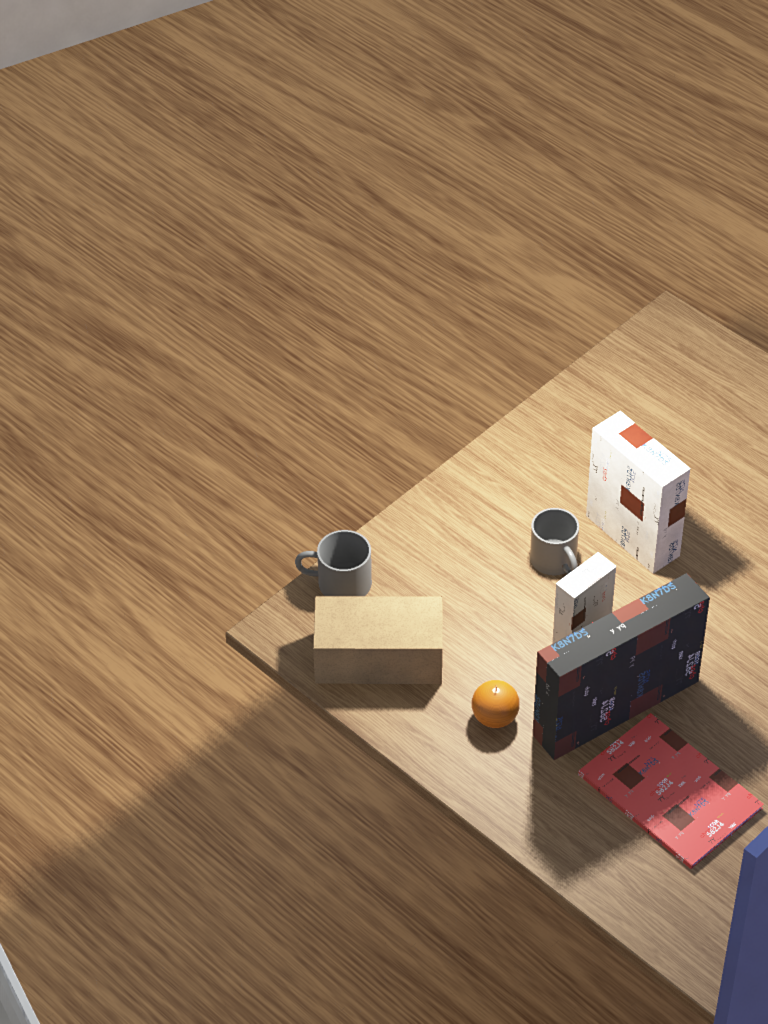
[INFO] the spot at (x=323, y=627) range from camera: 381 cm
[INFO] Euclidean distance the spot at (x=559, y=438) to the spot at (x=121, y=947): 117 cm
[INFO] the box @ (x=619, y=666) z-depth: 367 cm
